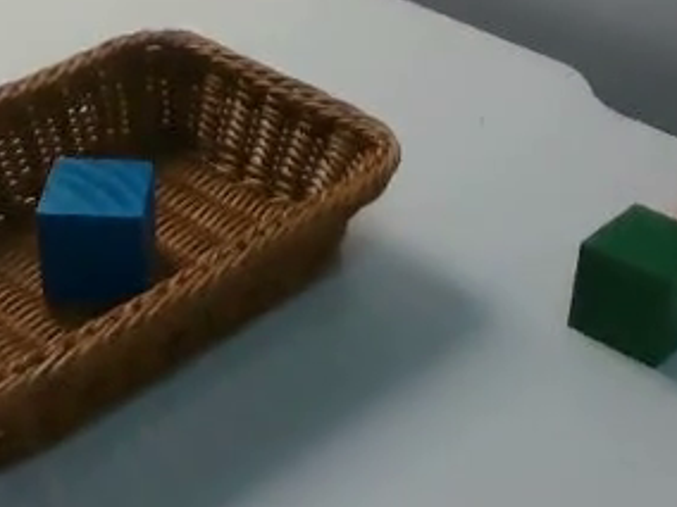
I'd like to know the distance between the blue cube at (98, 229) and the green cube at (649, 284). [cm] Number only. 25.4
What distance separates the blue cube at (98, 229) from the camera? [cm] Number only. 66.8
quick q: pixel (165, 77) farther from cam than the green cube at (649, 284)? Yes
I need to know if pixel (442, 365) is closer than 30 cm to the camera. No
